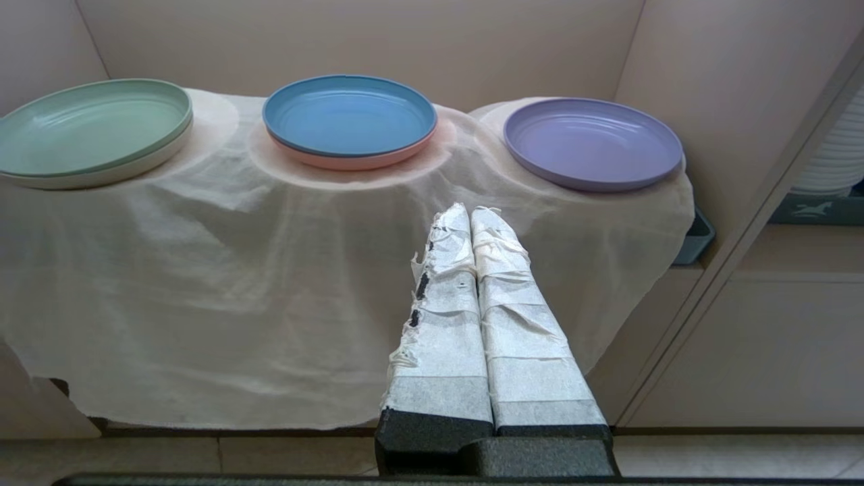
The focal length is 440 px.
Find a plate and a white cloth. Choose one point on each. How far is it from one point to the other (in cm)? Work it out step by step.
Plate: pixel (592, 140), depth ≈ 53.3 cm
White cloth: pixel (223, 284), depth ≈ 42.9 cm
Offset in the image plane ≈ 43.4 cm
Depth offset = 53.3 − 42.9 = 10.4 cm
Straight-line distance = √(offset in the image plane² + depth offset²) = √(43.4² + 10.4²) = 44.6 cm
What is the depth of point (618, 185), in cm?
43.3
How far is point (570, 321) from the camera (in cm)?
49.8
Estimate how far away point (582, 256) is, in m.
0.456
